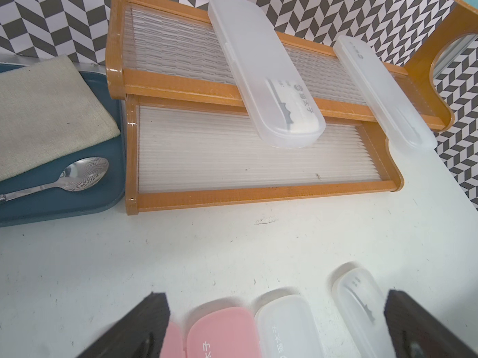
What lateral offset do the fingertips have to make up to be aligned with the beige cloth near (39,116) in centimetres? left 28.2
Say whether the spoon near (80,176) is left of the gripper. (Y/N) Y.
In 3D, how far are the fingertips from the dark blue tray near (55,203) in centimetres? 29.0
In the wrist camera's image, what's the vertical gap between the beige cloth near (39,116) and the gripper's pointing direction in centimetres? up 1.0
After going 9 centimetres forward, am I still short of the beige cloth near (39,116)? (Y/N) Y.
Going 40 centimetres along the direction the fingers point: short of the spoon near (80,176) still? (Y/N) N.
